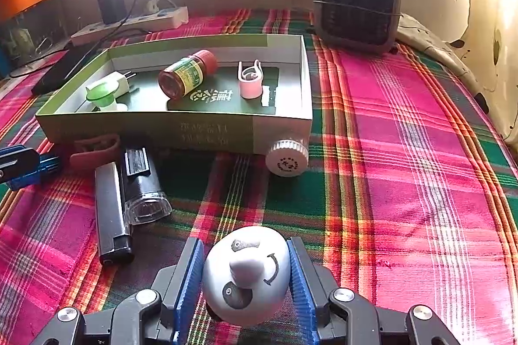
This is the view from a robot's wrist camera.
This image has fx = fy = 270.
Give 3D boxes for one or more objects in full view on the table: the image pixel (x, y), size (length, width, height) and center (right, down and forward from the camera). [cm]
white round cap: [286, 157], [2.6, 0.7, 2.6], [1.8, -0.7, 17.0] cm

